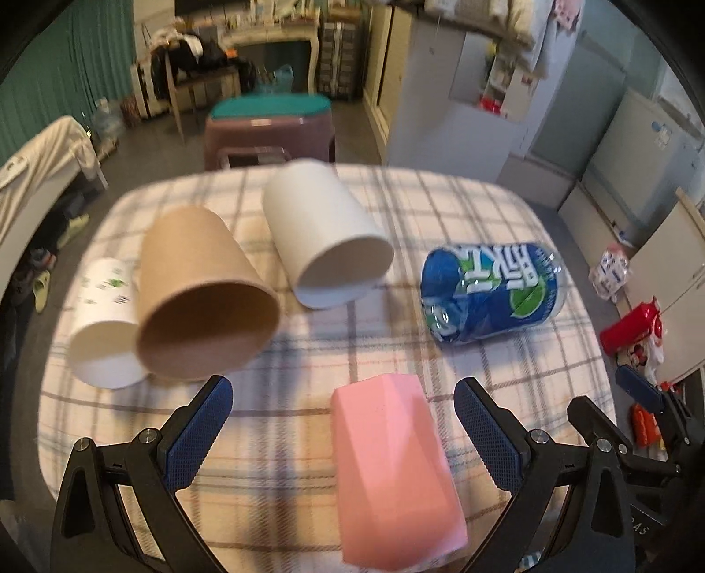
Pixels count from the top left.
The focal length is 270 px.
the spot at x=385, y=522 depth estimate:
81 millimetres
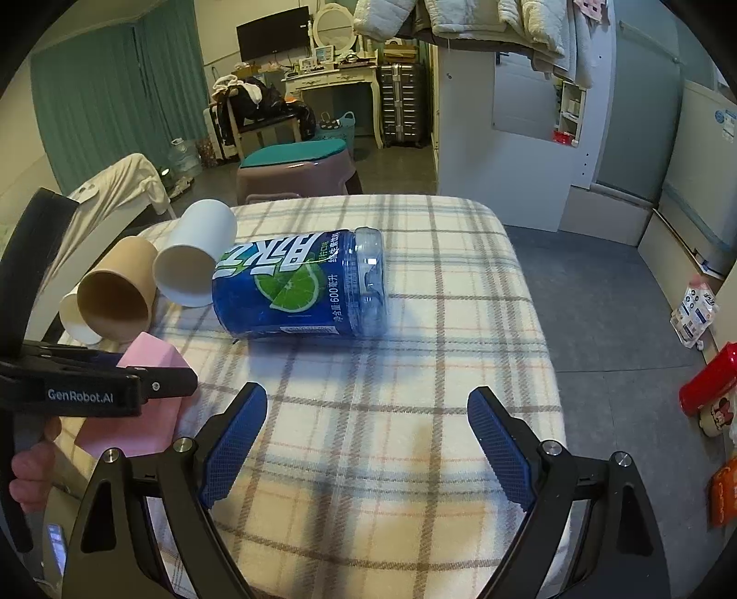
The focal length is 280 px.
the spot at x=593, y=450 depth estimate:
506 millimetres
